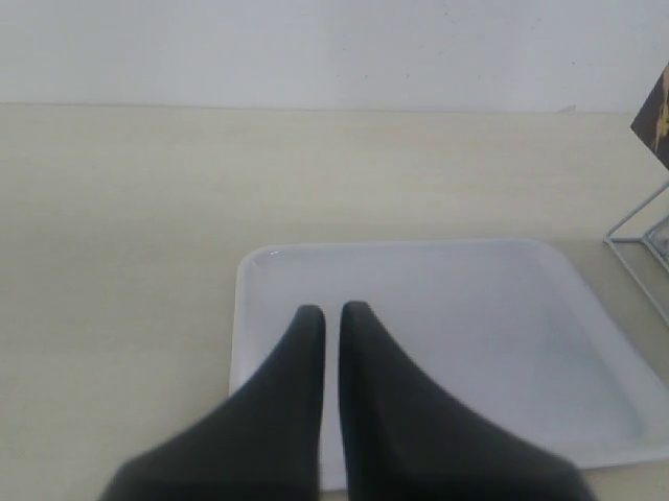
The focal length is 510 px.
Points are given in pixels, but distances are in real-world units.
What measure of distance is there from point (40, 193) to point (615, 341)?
501 millimetres

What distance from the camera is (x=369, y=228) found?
46.4cm

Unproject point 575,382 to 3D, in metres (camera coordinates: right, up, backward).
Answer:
(0.155, -0.099, -0.332)

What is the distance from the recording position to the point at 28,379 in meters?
0.33

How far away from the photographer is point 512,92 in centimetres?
67.5

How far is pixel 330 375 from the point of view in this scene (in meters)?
0.33

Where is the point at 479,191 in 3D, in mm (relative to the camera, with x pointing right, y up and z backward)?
(149, 37, -525)

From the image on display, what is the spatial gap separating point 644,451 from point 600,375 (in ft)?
0.19

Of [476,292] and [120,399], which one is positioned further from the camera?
[476,292]

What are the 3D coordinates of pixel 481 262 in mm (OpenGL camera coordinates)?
(122, -29, -424)

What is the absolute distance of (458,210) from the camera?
1.619 feet

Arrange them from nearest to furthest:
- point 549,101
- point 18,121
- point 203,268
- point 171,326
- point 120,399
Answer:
point 120,399 → point 171,326 → point 203,268 → point 18,121 → point 549,101

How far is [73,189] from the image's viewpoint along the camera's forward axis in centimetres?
49.6

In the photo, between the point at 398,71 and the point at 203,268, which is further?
the point at 398,71

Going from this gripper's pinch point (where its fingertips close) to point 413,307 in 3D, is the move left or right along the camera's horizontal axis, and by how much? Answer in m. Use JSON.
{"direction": "right", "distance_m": 0.058}

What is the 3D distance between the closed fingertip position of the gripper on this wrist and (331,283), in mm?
276

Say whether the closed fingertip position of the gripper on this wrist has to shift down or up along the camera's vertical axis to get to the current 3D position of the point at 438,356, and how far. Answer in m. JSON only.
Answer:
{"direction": "down", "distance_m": 0.054}

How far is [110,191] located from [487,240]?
0.35 meters

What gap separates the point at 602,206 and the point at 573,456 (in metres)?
0.30

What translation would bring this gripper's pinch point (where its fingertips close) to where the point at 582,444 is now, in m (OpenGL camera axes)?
(0.140, -0.091, -0.175)

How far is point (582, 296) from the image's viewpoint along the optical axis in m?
0.40

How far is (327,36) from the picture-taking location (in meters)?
0.62

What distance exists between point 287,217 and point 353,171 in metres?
0.11

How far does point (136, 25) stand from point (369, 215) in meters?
0.37

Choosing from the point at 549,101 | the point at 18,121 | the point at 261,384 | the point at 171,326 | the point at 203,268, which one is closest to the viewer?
the point at 261,384

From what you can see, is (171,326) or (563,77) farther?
(563,77)

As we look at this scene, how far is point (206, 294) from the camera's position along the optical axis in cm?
39.0
